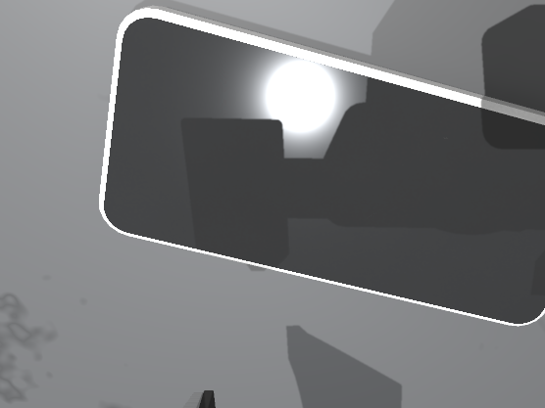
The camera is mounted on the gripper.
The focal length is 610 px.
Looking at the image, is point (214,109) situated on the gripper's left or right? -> Left.
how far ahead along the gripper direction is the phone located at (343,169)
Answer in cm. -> Around 4.2 cm.
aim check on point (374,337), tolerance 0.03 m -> Yes.
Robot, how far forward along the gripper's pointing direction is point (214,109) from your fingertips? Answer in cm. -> Around 4.3 cm.
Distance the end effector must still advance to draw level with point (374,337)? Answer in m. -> Around 0.052 m.
